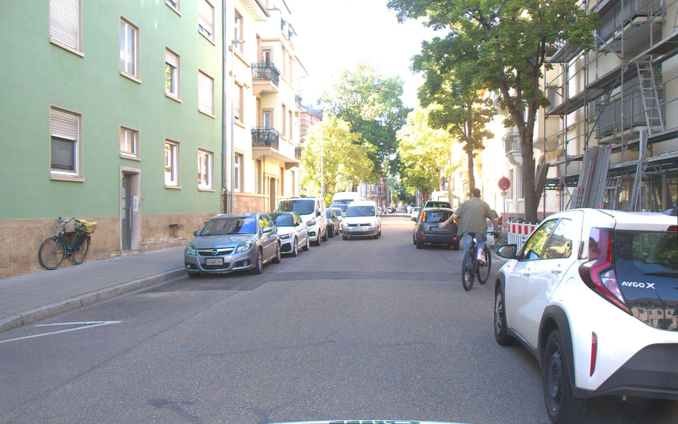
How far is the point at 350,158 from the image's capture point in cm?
6571

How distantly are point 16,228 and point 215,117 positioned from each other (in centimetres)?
1327

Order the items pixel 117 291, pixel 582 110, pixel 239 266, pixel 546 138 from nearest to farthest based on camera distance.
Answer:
pixel 117 291 < pixel 239 266 < pixel 582 110 < pixel 546 138

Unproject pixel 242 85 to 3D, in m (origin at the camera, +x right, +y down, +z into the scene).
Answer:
(-5.14, -5.88, 28.68)

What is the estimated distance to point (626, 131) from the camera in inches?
634

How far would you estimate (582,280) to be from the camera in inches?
157

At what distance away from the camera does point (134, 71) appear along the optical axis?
17.4m

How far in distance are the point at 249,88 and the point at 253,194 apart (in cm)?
527

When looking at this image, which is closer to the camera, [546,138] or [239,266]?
[239,266]

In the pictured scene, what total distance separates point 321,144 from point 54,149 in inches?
1909

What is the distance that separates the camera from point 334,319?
784cm

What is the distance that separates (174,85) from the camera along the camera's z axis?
20.6 metres

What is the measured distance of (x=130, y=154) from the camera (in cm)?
1700

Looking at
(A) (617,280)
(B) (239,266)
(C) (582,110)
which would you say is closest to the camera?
(A) (617,280)

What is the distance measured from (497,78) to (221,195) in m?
12.7

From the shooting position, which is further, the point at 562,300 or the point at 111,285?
the point at 111,285

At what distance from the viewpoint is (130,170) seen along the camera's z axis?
16.7 metres

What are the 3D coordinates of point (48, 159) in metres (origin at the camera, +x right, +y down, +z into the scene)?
(-6.68, -1.06, 12.88)

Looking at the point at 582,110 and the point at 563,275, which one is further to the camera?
the point at 582,110

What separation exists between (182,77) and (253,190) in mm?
10653

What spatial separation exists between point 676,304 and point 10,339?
7263 millimetres

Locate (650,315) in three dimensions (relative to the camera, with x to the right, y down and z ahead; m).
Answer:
(1.97, 0.65, 3.66)

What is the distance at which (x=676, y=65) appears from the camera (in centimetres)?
1468
